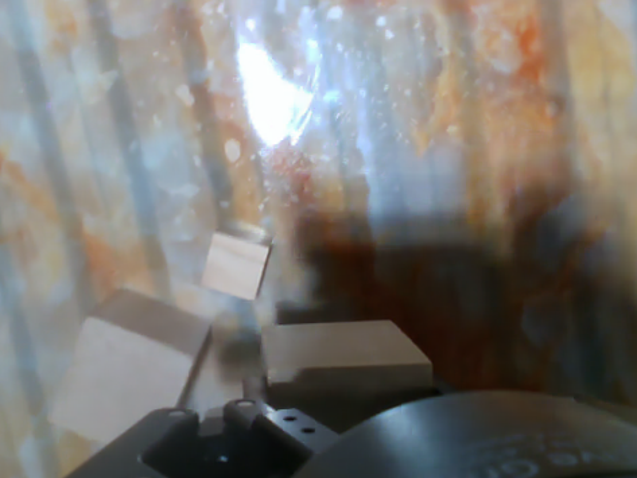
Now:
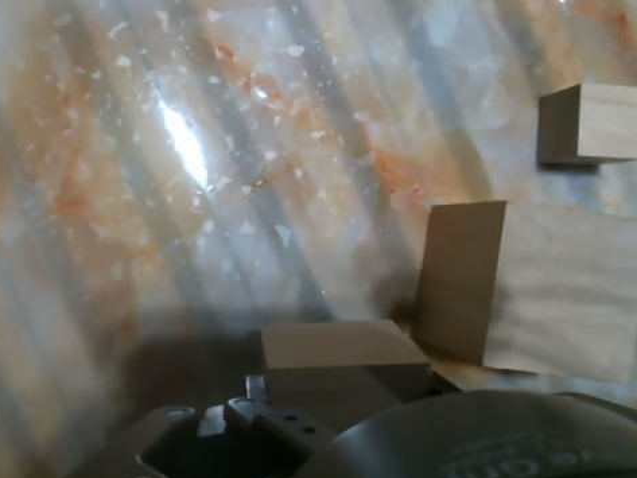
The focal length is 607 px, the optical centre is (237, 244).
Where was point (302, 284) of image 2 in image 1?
[16, 319]
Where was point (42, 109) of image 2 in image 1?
out of view
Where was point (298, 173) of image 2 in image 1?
[26, 239]
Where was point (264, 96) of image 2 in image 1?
[10, 178]
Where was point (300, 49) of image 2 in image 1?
[42, 149]
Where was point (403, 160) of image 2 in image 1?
[106, 248]
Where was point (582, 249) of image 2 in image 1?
[134, 362]
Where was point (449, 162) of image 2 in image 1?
[141, 257]
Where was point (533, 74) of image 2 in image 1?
[221, 206]
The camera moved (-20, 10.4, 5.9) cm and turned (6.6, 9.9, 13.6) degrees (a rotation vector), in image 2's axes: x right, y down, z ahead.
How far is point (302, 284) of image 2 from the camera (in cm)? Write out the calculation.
In image 1: (16, 319)
Lens distortion: small
Without the rotation = (16, 319) rotated by (-6.6, -9.9, -13.6) degrees = (-83, 469)
Parallax in x = -83 - 302 = -385 px
Pixels from centre = -83 - 237 = -320 px
Depth = (focal length · move right - pixels from centre · move ahead) / parallax = (607 · (-20) - (-320) · 5.9) / (-385) = (-12140 - (-1888)) / (-385) = -10252 / (-385) = 26.6 cm
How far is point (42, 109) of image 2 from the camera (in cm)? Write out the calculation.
In image 1: out of view, so can't triangulate
Estimated depth ≈ 25.4 cm
